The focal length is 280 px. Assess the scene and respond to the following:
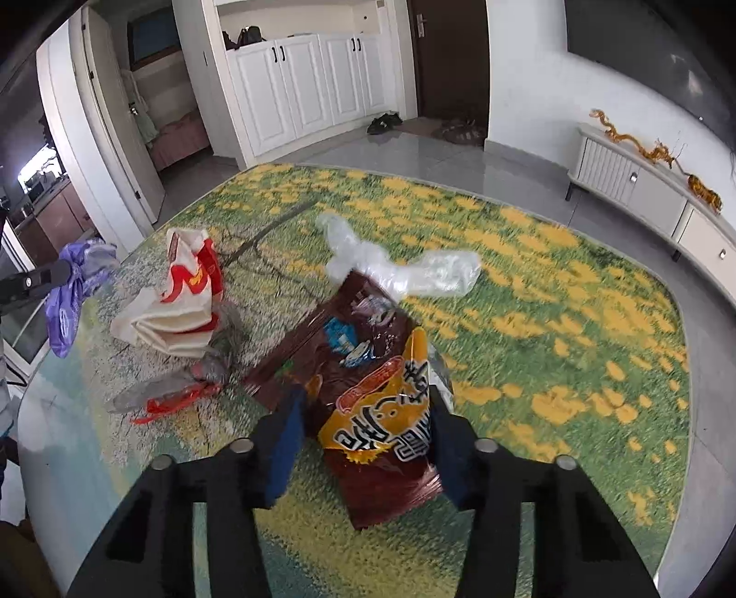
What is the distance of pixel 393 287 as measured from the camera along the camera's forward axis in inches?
5.99

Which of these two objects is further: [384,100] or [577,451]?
[384,100]

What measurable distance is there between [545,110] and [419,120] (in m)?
1.338

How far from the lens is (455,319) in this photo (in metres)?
0.159

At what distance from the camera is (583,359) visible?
5.03 inches

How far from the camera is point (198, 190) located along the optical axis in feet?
5.522

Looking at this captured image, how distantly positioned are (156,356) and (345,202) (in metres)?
0.218

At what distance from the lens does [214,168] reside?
1978 mm

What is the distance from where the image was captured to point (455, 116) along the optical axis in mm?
1912

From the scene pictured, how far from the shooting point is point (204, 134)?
7.855 feet

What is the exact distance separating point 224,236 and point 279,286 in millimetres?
120

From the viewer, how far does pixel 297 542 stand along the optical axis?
0.306 ft

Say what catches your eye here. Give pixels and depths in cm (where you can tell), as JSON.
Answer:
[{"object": "clear plastic bag", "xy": [405, 272]}, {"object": "dark door", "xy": [451, 60]}, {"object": "red wrapper", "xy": [180, 396], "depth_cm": 12.6}]

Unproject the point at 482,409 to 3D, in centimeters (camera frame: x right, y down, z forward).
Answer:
(5.7, 4.3, 12.3)

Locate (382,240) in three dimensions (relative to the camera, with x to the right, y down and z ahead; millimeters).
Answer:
(15, -62, 214)

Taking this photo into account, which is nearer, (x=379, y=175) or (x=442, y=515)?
(x=442, y=515)

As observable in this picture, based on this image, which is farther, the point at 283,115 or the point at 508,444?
the point at 283,115

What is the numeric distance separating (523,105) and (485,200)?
1597mm
